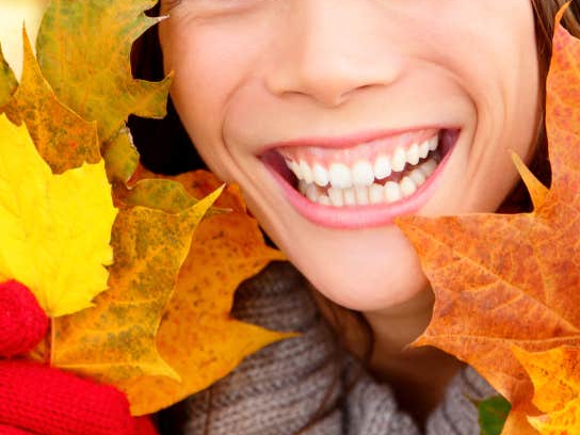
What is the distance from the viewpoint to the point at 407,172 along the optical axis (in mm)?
1370

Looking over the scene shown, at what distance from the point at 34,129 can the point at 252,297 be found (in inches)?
16.9

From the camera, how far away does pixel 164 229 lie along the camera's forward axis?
1.13 m

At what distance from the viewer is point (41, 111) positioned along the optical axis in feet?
3.72

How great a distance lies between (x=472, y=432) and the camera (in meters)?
1.37

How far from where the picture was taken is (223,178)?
4.44ft

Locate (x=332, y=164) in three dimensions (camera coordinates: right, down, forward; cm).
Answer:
(4, -6, 127)

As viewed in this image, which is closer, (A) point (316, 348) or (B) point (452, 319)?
(B) point (452, 319)

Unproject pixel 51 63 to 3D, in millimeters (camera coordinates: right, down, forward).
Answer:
(-227, -147, 1158)

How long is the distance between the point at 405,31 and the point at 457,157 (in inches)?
6.1

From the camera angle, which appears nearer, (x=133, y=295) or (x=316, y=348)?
(x=133, y=295)

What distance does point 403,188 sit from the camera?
1.30 m

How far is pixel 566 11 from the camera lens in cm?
128

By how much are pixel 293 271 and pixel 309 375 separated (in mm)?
130

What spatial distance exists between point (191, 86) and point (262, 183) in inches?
5.2

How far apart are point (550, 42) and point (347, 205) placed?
275mm

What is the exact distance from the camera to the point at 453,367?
5.47 feet

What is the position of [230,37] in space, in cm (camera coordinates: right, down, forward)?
(-6, -18, 124)

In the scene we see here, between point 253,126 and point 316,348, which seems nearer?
point 253,126

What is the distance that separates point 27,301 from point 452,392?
1.74ft

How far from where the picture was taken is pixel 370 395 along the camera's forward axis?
60.8 inches
